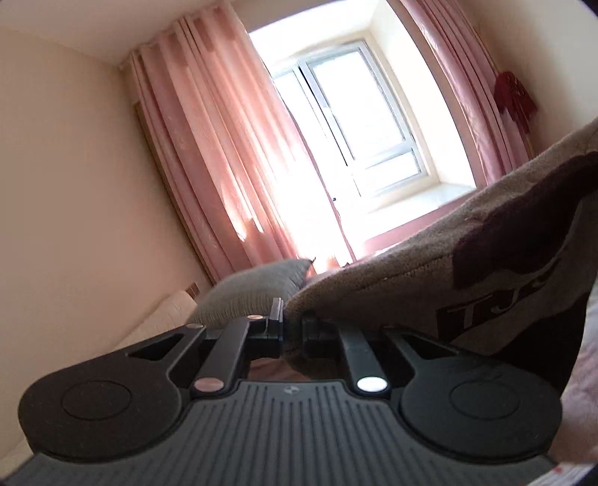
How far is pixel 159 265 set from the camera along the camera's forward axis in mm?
1559

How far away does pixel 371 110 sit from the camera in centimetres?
230.4

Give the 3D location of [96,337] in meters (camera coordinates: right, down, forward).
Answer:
(-0.848, 0.424, 0.920)

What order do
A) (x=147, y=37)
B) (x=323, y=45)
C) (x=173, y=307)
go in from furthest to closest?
(x=323, y=45) → (x=147, y=37) → (x=173, y=307)

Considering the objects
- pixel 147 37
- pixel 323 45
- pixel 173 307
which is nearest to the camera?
pixel 173 307

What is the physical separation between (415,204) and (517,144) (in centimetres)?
97.1

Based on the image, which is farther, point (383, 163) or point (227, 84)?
point (383, 163)

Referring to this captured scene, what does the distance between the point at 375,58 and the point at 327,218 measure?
1.729m

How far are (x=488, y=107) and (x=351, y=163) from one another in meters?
1.324

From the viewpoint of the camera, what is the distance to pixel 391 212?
6.855 feet

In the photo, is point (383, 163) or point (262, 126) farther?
point (383, 163)

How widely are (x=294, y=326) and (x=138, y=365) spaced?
0.067m

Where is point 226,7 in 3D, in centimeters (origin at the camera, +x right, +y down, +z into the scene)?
(-54.7, -189.0, 161.7)

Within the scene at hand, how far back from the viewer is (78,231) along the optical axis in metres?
1.041

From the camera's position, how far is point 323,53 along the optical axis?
2.213 m

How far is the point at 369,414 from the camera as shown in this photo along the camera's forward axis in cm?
5.1

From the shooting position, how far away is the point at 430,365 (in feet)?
0.210

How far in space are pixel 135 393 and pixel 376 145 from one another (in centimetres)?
261.0

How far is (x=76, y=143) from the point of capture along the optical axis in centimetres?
115.6

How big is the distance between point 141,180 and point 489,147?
95.00 inches

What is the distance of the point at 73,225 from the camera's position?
1023 mm

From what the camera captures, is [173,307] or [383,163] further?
[383,163]

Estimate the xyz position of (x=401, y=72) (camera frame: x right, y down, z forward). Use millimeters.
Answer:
(982, -1521, 2057)
